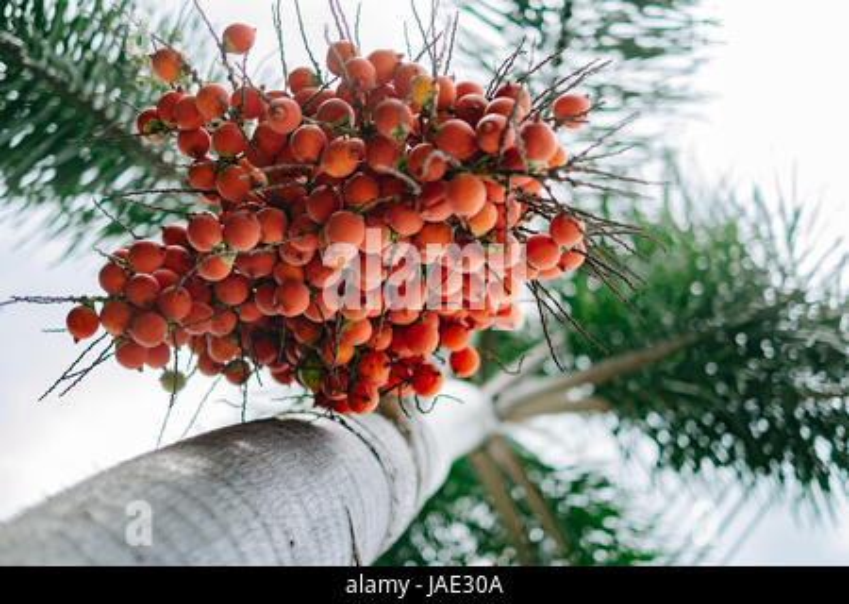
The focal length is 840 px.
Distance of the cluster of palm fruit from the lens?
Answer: 0.559 m
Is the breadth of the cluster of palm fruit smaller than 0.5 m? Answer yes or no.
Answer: Yes
